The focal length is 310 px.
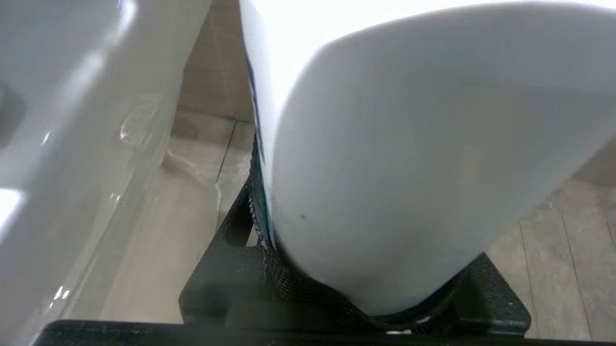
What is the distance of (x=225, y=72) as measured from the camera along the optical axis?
1.691 feet

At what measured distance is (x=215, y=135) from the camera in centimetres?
61.0

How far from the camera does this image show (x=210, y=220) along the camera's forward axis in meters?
0.502

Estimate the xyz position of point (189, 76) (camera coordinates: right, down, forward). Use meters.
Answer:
(-0.210, -0.168, 0.541)

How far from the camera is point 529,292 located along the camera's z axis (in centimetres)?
59.0

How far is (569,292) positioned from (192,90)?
82.2 cm

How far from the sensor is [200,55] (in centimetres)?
49.3

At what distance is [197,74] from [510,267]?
0.698 m

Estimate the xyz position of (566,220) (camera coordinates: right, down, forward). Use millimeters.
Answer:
(567, 106, 675)

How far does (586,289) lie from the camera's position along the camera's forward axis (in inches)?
23.80

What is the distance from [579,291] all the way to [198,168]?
0.776m

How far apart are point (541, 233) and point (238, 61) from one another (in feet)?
2.294

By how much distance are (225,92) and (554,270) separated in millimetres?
733

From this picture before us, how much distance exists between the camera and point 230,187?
1.839 feet

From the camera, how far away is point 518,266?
0.613 m

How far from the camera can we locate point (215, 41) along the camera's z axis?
18.23 inches

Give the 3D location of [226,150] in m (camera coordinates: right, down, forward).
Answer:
(-0.160, -0.044, 0.596)
